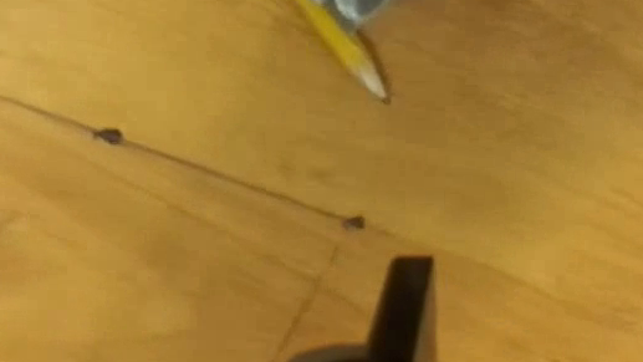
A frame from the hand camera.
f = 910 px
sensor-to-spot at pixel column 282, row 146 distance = 24.8 cm.
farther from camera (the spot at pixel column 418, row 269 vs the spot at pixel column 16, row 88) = The spot at pixel column 16, row 88.
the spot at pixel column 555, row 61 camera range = 24.3 cm.
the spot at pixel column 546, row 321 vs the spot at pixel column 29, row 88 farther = The spot at pixel column 546, row 321.
